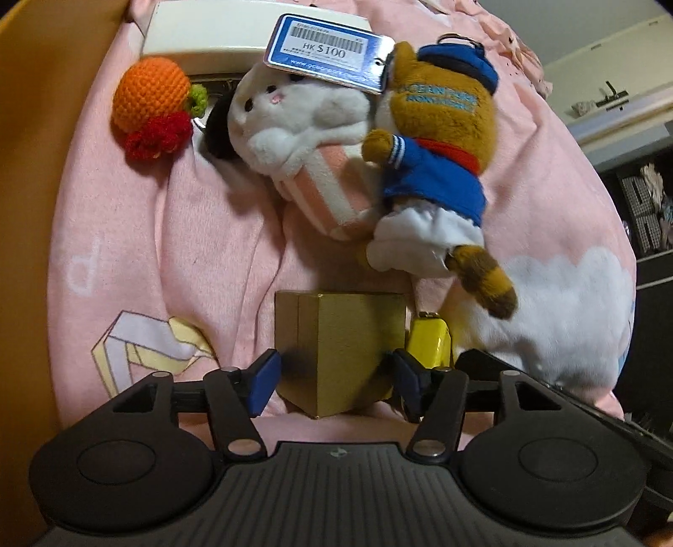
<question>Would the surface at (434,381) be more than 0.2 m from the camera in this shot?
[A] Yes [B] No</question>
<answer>[B]</answer>
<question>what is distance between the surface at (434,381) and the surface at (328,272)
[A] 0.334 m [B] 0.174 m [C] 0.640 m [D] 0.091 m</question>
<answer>[D]</answer>
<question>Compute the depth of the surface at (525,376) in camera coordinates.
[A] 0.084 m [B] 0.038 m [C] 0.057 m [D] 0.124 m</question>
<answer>[A]</answer>
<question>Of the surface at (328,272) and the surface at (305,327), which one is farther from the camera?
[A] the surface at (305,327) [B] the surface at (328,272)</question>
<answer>[B]</answer>
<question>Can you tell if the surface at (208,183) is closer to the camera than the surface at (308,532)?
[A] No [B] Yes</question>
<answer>[A]</answer>
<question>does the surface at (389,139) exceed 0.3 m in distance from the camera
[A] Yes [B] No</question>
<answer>[B]</answer>
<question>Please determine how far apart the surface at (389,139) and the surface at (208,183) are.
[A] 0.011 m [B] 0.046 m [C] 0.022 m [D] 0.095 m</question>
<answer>[D]</answer>
